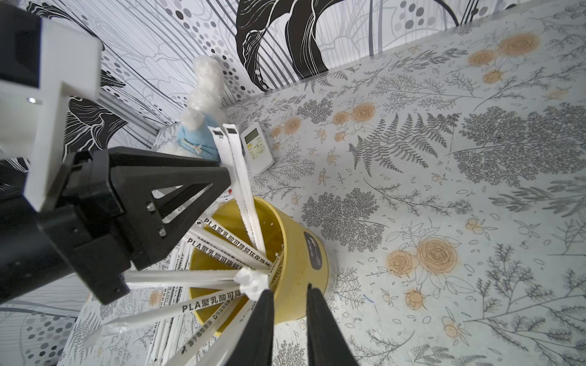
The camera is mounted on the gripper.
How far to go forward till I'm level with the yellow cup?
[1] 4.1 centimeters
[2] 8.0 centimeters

2

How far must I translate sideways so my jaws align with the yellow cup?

left: 0.7 centimeters

